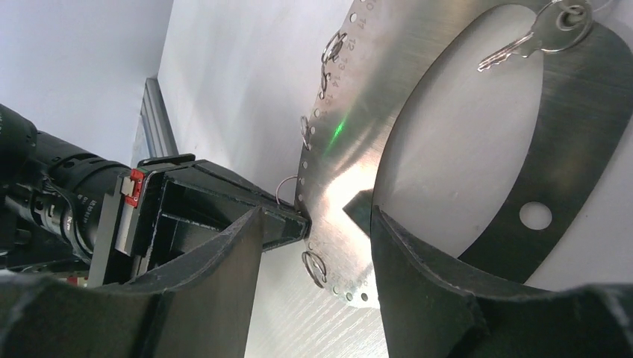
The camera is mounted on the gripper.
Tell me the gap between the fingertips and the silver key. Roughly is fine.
11 centimetres.
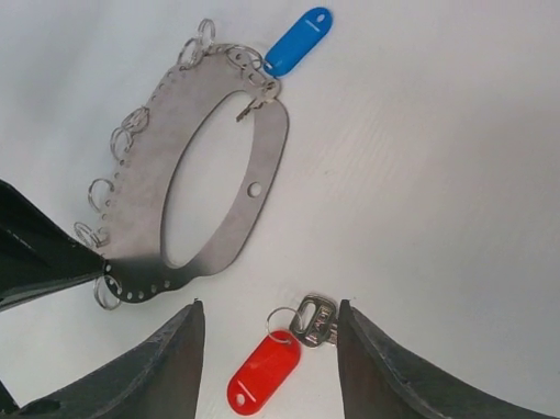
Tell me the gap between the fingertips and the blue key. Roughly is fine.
19 centimetres.
